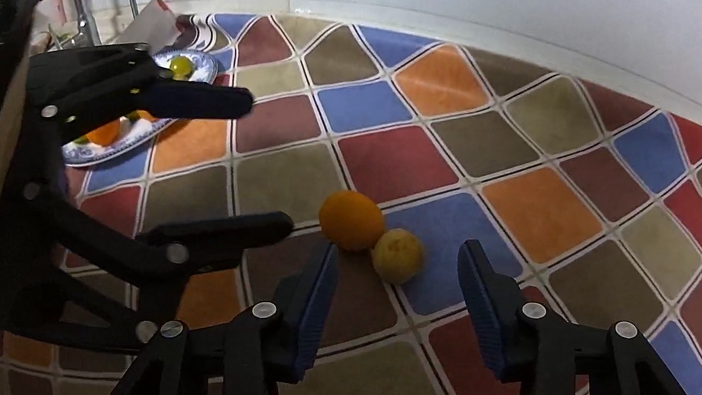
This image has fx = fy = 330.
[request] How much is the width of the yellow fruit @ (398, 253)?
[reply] To fit around the yellow fruit @ (398, 253), the fingers should spread 2.5 cm.
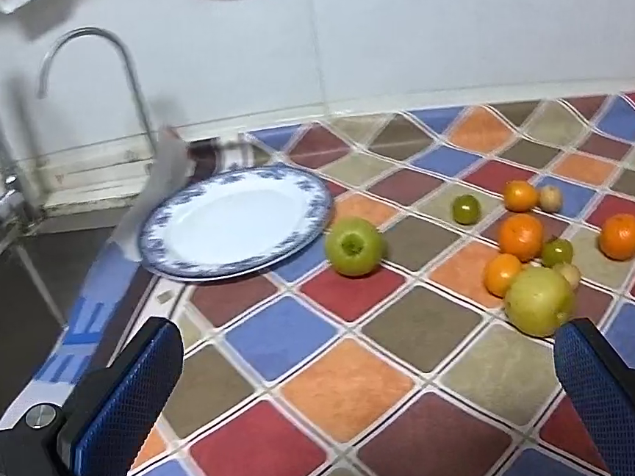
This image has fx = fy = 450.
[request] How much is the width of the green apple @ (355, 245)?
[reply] To fit around the green apple @ (355, 245), the fingers should spread 4.6 cm.
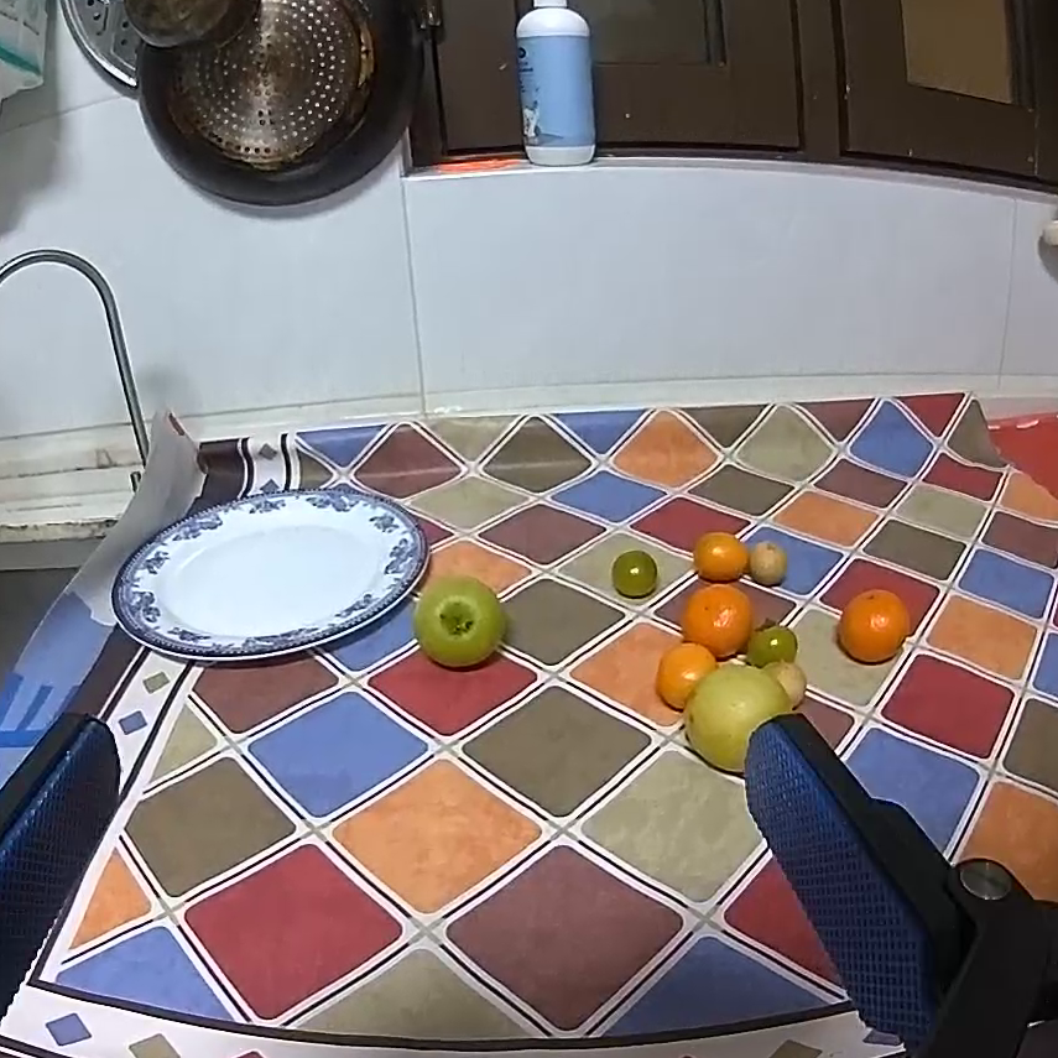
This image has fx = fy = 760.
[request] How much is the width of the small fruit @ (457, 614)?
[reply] To fit around the small fruit @ (457, 614), the fingers should spread 4.9 cm.
